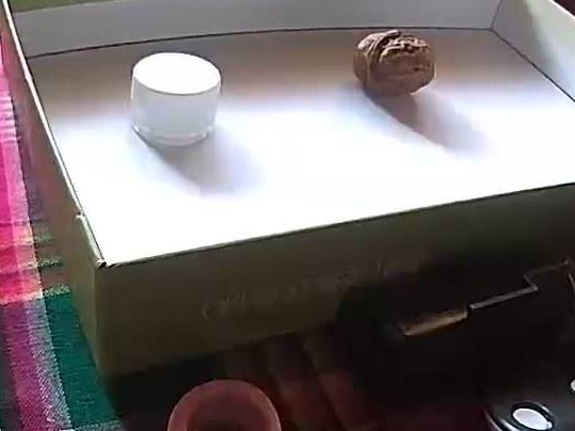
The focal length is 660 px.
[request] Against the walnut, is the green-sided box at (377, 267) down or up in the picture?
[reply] down
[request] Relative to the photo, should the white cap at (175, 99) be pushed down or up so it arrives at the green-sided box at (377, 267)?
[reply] down
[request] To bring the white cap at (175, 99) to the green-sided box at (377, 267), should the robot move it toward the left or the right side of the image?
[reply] right
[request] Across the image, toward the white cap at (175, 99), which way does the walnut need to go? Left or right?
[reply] left
